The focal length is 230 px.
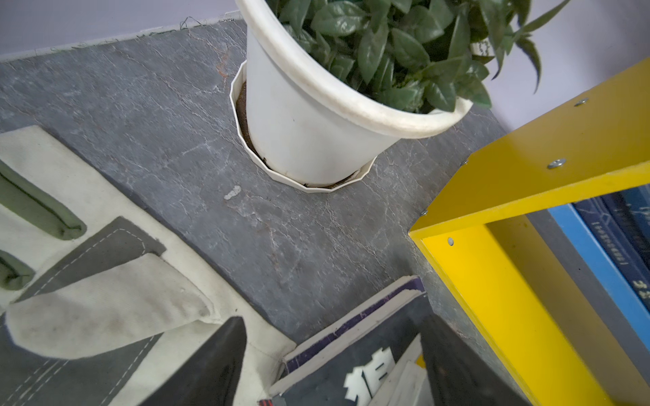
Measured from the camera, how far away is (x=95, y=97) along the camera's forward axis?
0.189 metres

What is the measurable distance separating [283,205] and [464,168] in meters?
0.269

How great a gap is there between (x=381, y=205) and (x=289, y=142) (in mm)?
145

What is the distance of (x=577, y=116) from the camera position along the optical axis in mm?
215

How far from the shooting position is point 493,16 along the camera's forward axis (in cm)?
10.3

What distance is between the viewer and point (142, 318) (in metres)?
0.140

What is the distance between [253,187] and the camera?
8.61 inches

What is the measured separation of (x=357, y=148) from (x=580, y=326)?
44.8 centimetres

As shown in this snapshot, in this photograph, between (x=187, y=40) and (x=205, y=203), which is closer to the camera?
(x=205, y=203)

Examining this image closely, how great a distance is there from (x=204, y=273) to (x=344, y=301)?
126 millimetres

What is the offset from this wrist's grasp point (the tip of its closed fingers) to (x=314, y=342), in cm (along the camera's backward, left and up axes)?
(-9.2, 1.1, -5.8)

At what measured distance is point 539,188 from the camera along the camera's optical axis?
0.163 meters

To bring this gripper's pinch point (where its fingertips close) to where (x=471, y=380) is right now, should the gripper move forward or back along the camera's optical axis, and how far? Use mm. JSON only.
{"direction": "back", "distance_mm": 30}

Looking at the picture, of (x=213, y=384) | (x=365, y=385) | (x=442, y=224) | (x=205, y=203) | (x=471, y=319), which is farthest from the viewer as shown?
(x=471, y=319)

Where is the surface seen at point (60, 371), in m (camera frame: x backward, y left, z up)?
(-0.134, 0.158, -0.094)

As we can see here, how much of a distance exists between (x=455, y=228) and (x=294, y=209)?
159 mm

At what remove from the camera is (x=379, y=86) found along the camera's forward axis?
13.1 centimetres

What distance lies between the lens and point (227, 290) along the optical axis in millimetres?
179

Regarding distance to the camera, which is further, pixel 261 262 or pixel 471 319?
pixel 471 319

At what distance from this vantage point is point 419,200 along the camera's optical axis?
0.298 metres

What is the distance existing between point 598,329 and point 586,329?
0.120ft

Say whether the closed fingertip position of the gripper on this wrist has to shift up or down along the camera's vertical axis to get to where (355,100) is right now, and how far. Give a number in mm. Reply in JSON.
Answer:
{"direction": "up", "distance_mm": 93}

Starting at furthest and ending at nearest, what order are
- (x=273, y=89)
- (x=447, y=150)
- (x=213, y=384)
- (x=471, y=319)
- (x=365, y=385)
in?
(x=447, y=150)
(x=471, y=319)
(x=365, y=385)
(x=273, y=89)
(x=213, y=384)

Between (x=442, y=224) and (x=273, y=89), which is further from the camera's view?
(x=442, y=224)

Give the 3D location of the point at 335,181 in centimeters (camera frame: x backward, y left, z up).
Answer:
(-23.0, -0.8, 1.8)

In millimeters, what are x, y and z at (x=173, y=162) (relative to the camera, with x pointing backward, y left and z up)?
(-198, 134, 30)

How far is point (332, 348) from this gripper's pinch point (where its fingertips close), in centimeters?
10.0
